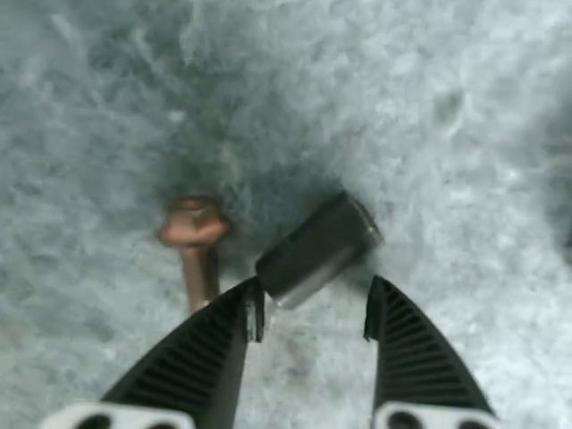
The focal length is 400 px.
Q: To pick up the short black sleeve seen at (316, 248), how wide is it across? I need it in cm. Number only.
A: 1.8
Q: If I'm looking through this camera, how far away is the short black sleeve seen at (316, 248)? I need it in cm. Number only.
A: 11.2
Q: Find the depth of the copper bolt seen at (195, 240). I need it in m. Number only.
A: 0.120
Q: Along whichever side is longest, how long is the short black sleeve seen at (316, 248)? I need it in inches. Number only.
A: 1.4
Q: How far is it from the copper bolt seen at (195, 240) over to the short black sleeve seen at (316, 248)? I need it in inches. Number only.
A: 1.5
